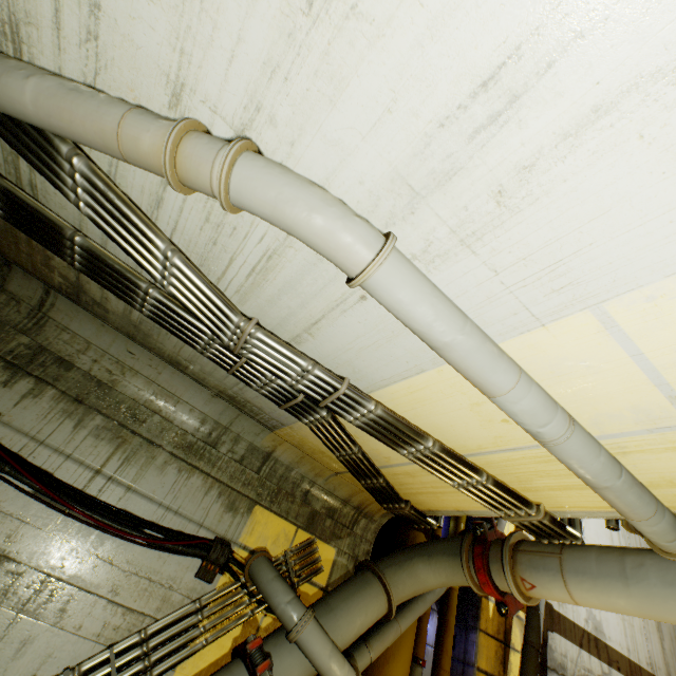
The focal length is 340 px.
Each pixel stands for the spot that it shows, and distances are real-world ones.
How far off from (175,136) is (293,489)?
4.15 meters

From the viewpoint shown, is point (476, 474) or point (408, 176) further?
point (476, 474)

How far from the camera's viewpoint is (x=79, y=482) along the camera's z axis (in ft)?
10.8

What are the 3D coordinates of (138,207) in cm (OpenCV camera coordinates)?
(-126, -83, 214)

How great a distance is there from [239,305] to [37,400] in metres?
2.52

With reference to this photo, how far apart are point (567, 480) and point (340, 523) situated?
301cm

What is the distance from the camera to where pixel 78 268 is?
272cm

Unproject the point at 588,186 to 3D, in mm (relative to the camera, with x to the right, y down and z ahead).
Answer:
(928, -561, 1251)

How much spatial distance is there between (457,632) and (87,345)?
691 centimetres

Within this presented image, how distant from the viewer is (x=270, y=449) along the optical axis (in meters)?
4.34

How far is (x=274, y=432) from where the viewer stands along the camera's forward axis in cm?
417

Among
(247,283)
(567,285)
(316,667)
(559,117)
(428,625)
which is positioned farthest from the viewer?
(428,625)

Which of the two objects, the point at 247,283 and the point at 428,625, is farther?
the point at 428,625

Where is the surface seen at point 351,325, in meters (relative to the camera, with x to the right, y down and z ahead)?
(0.09, -0.08, 2.26)

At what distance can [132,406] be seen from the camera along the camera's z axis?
378cm

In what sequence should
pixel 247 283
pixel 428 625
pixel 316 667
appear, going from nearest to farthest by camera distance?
pixel 247 283 → pixel 316 667 → pixel 428 625

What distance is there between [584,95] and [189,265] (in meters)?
2.13

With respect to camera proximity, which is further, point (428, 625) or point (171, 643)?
point (428, 625)

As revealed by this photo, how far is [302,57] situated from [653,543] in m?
3.71

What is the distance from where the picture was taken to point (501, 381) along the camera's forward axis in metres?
1.78

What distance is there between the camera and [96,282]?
9.11 feet

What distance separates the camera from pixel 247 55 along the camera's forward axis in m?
1.33

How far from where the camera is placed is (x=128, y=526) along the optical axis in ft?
10.9
